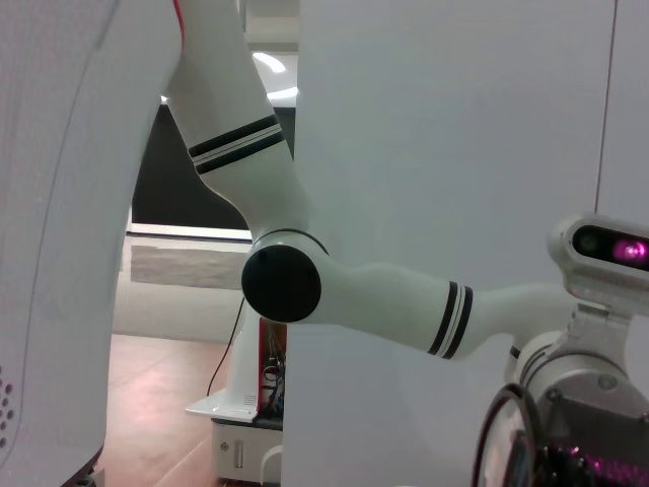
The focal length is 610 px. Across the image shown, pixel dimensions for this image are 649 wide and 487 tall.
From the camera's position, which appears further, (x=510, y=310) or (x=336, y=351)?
(x=336, y=351)

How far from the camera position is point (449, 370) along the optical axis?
0.71 metres

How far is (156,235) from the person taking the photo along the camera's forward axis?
3.47 m

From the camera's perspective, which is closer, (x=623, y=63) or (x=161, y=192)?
(x=623, y=63)

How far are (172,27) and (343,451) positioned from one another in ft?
1.86

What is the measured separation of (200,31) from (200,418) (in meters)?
1.97

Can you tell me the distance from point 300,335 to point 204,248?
2753 mm

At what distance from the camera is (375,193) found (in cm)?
71.1

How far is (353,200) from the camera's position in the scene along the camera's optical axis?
716 mm

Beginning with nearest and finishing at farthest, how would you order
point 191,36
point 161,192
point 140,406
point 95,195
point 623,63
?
point 95,195, point 191,36, point 623,63, point 140,406, point 161,192

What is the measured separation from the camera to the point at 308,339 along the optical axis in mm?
742

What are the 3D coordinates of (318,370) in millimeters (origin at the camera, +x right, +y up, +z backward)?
(-15, -151, -743)

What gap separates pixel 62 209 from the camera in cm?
24.7

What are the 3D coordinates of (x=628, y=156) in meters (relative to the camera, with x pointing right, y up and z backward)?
(0.313, 0.094, -0.655)

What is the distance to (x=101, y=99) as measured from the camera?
10.53 inches

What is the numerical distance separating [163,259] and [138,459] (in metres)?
1.39

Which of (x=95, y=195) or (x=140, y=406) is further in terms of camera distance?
(x=140, y=406)

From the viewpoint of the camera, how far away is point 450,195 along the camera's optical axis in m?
0.69

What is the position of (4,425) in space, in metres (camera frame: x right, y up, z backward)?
(-0.117, -0.064, -0.222)

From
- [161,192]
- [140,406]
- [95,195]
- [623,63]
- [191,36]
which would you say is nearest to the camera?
[95,195]

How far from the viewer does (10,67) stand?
0.21 metres

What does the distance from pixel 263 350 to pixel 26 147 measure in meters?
1.48

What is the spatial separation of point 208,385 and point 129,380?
0.33 metres
